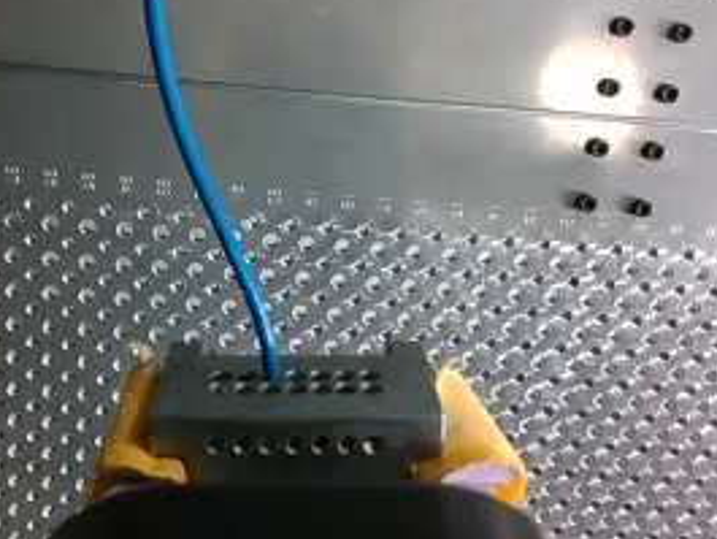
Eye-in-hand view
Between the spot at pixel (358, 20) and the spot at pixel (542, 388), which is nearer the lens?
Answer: the spot at pixel (358, 20)
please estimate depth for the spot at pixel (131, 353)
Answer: 0.454m
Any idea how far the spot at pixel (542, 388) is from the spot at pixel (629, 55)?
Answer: 0.188m
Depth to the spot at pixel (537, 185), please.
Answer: 0.450m
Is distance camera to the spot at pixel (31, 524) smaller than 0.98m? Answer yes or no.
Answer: yes
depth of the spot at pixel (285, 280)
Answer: 0.451m
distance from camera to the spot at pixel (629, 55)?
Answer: 0.434m
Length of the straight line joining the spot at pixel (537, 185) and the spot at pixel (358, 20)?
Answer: 0.130m
